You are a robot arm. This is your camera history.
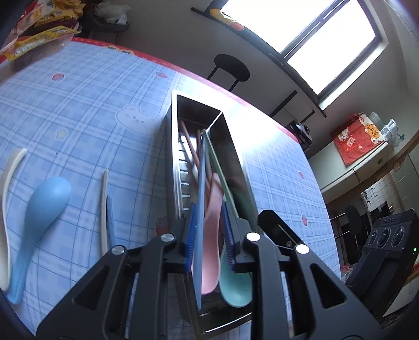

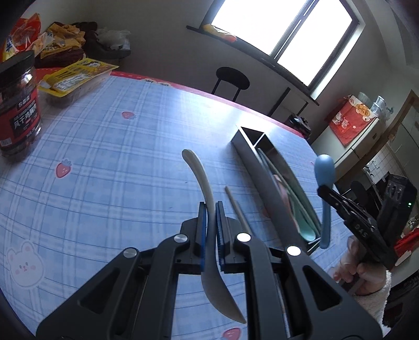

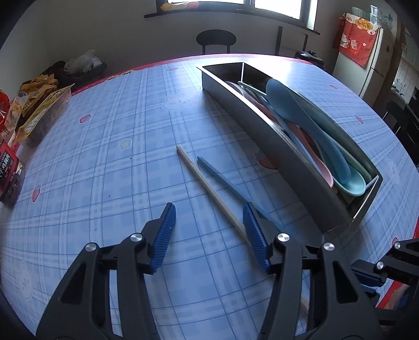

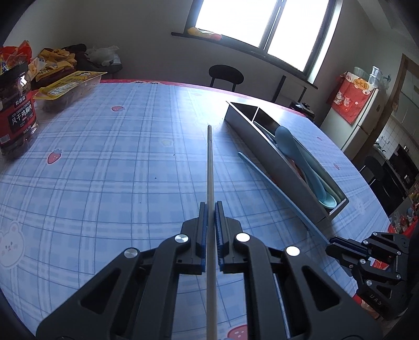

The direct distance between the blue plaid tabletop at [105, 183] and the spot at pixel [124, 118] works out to 14.5 cm.
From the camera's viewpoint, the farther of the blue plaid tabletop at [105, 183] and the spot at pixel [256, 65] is the spot at pixel [256, 65].
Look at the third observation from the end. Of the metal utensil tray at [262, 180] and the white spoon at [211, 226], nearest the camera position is the white spoon.
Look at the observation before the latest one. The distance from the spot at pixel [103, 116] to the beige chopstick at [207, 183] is 21.6 cm.
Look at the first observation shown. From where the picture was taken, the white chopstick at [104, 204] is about 12.2 cm away.
